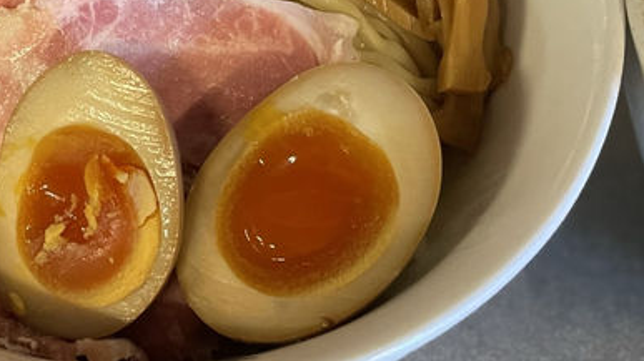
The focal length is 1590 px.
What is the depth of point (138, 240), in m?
0.30
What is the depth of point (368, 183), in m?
0.31
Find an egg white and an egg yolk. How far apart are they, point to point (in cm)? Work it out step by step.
Egg white: at (120, 118), depth ≈ 30.7 cm
Egg yolk: at (305, 203), depth ≈ 30.9 cm
Offset across the image ≈ 4.0 cm
Depth offset = 30.9 - 30.7 = 0.2 cm
Distance = sqrt(offset across the image^2 + depth offset^2) = sqrt(4.0^2 + 0.2^2) = 4.0 cm
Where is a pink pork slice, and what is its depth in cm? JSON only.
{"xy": [4, 65], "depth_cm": 33.2}
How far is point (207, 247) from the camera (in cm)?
30.8
